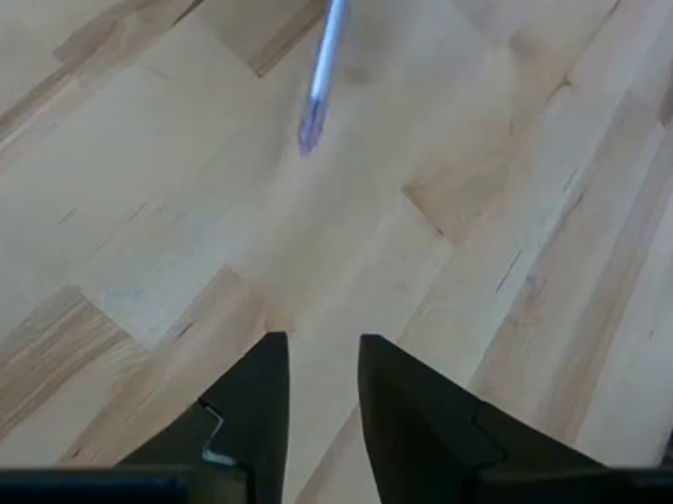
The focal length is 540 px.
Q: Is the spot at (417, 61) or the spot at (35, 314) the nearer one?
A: The spot at (35, 314).
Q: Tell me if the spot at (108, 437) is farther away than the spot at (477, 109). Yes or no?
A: No.
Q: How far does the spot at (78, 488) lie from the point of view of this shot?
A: Roughly 3.2 centimetres.
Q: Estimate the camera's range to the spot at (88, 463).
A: Roughly 18.5 centimetres.
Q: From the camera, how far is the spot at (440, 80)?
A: Roughly 30.8 centimetres.
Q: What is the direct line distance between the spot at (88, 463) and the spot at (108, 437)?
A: Roughly 1.1 centimetres.
